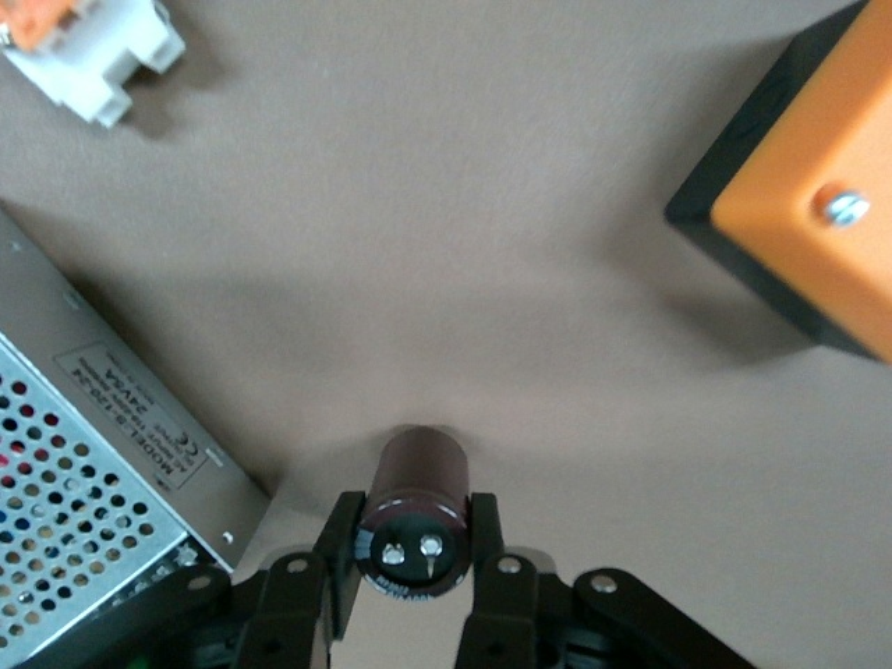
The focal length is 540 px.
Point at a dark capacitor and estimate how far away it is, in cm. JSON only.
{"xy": [414, 509], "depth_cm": 13.3}
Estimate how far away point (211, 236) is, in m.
0.166
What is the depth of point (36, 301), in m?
0.147
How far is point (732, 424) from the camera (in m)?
0.188
